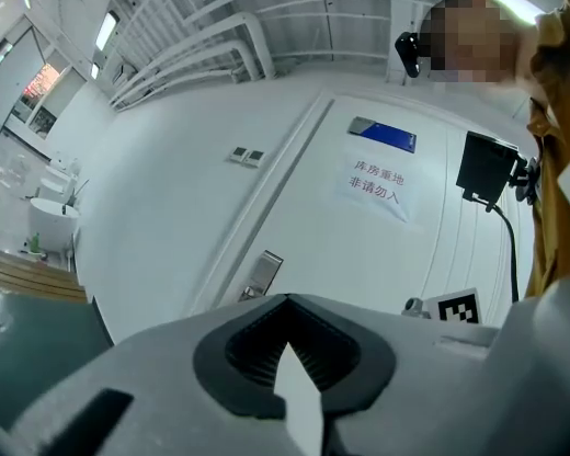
the surface at (140, 136) distance from lens (inches):
50.1
depth of the lock plate located at (260, 276) (inches):
21.1
the lock plate located at (260, 276) distance from the surface at (180, 159) (inches):
36.2
distance camera to the surface at (170, 270) (inches):
25.9
the surface at (339, 156) camera depth (inches):
23.9
nearest to cam (the surface at (180, 159)|the surface at (397, 225)):
surface at (397, 225)
